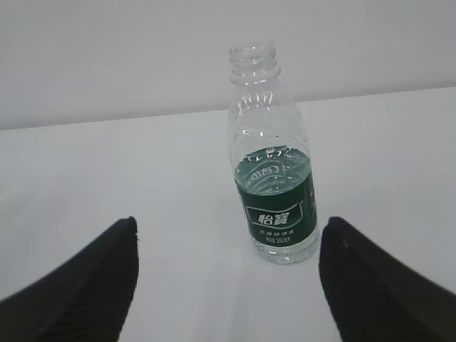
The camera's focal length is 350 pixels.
1. I need the distance between the fingertips and the bottle @ column 269, row 157. (Unit: centimetres) Roughly is fine. Number only.
12
